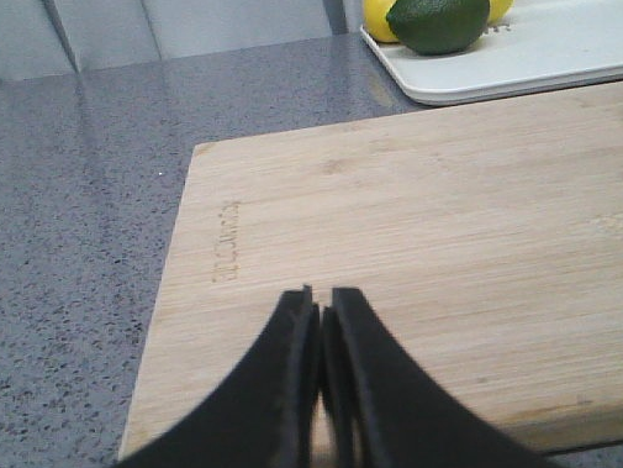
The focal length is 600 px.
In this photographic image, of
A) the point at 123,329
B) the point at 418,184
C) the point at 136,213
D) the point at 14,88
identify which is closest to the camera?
the point at 123,329

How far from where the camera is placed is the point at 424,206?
0.268 metres

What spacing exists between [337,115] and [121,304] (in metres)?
0.228

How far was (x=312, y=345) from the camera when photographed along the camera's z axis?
0.356 feet

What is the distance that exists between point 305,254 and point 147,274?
0.082 m

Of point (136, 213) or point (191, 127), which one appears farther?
point (191, 127)

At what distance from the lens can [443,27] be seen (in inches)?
19.27

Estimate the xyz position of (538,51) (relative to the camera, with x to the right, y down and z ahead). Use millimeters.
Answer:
(188, -151, 492)

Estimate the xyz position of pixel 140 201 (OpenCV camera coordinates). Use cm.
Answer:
(-9.9, -1.9, 35.0)

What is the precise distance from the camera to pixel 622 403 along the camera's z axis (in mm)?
166

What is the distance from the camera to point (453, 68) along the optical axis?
0.482 m

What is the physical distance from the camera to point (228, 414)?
0.250 ft

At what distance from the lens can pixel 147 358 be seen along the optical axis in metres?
0.203

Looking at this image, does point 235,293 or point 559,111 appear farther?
point 559,111

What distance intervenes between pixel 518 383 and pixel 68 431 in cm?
14.3

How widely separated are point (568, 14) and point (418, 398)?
0.609 meters

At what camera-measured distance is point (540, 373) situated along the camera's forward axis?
0.579 ft

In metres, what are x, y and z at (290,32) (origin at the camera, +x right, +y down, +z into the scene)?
(-0.023, -0.222, 0.654)

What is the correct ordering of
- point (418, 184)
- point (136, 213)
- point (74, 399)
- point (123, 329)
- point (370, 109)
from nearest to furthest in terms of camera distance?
point (74, 399) < point (123, 329) < point (418, 184) < point (136, 213) < point (370, 109)

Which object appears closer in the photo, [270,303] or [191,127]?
[270,303]

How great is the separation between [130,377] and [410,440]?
0.174 meters

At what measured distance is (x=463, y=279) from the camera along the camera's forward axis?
8.59 inches

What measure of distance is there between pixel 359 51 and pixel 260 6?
13.1cm
